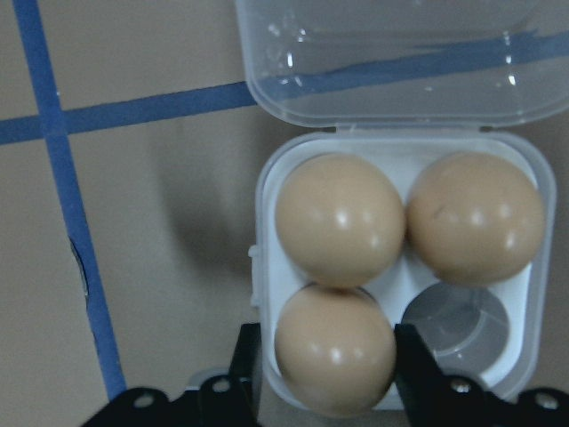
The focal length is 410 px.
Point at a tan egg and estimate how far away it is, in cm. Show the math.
Pixel: (334, 340)
Edge pixels: (275, 345), (395, 358)
Span in the image = √((395 − 275)² + (358 − 345)²) = 121 px
Real span ≈ 4.0 cm
Distance = focal length × real span ÷ span in the image = 410 × 4.0 ÷ 121 = 13.6 cm
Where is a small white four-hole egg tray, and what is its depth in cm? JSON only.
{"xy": [402, 153], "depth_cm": 13.9}
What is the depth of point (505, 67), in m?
0.165
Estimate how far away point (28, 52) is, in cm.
16.8
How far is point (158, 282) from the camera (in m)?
0.185
